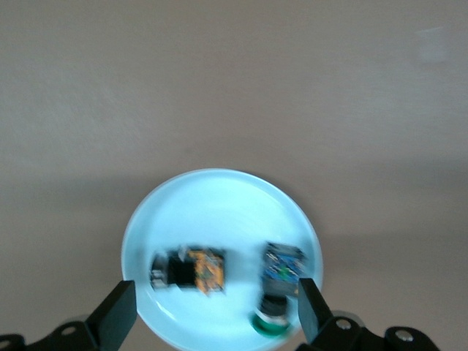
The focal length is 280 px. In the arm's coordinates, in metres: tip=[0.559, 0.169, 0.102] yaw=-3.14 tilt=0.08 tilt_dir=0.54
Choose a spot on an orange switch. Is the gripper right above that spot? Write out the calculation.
Orange switch: at (192, 268)
Going straight down, the gripper lands at: (233, 228)
Error right in the picture: about -0.034 m
Error up in the picture: about -0.026 m
Picture right, in the arm's axes = (cos(yaw), sin(yaw)) = (cos(-3.14), sin(-3.14)) = (-1.000, -0.002)
Picture up, in the arm's axes = (-sin(yaw), cos(yaw)) = (0.002, -1.000)
Move = error right * picture right + error up * picture up = -0.034 * (-1.000, -0.002) + (-0.026) * (0.002, -1.000) = (0.034, 0.026) m
Goal = tip + move = (0.559, 0.169) + (0.034, 0.026) = (0.593, 0.195) m
Distance to move = sqrt(0.034^2 + 0.026^2) = 0.043 m
Lined up (within 0.02 m)? 0.043 >= 0.02, so no
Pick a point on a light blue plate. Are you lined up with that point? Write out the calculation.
Light blue plate: at (219, 208)
Going straight down, the gripper lands at: (233, 228)
Error right in the picture: about -0.013 m
Error up in the picture: about 0.021 m
Picture right, in the arm's axes = (cos(yaw), sin(yaw)) = (cos(-3.14), sin(-3.14)) = (-1.000, -0.002)
Picture up, in the arm's axes = (-sin(yaw), cos(yaw)) = (0.002, -1.000)
Move = error right * picture right + error up * picture up = -0.013 * (-1.000, -0.002) + 0.021 * (0.002, -1.000) = (0.013, -0.021) m
Goal = tip + move = (0.559, 0.169) + (0.013, -0.021) = (0.572, 0.148) m
Distance to move = sqrt(0.013^2 + (-0.021)^2) = 0.025 m
Lined up (within 0.02 m)? 0.025 >= 0.02, so no
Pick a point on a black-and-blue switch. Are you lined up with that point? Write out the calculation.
Black-and-blue switch: at (284, 265)
Going straight down, the gripper lands at: (233, 228)
Error right in the picture: about 0.046 m
Error up in the picture: about -0.025 m
Picture right, in the arm's axes = (cos(yaw), sin(yaw)) = (cos(-3.14), sin(-3.14)) = (-1.000, -0.002)
Picture up, in the arm's axes = (-sin(yaw), cos(yaw)) = (0.002, -1.000)
Move = error right * picture right + error up * picture up = 0.046 * (-1.000, -0.002) + (-0.025) * (0.002, -1.000) = (-0.046, 0.025) m
Goal = tip + move = (0.559, 0.169) + (-0.046, 0.025) = (0.513, 0.194) m
Distance to move = sqrt((-0.046)^2 + 0.025^2) = 0.052 m
Lined up (within 0.02 m)? 0.052 >= 0.02, so no
